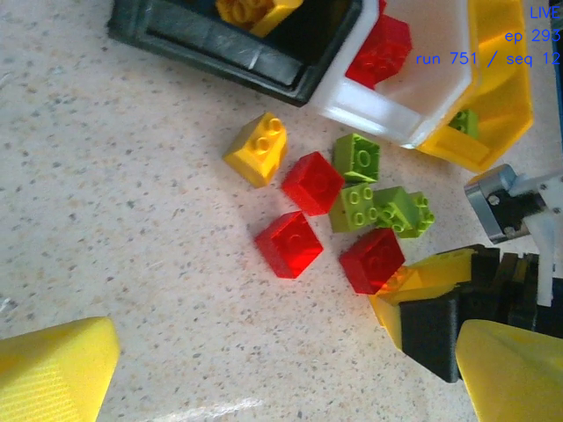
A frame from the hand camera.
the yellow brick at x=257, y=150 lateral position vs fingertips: 2 cm to the left
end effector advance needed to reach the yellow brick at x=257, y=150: 12 cm
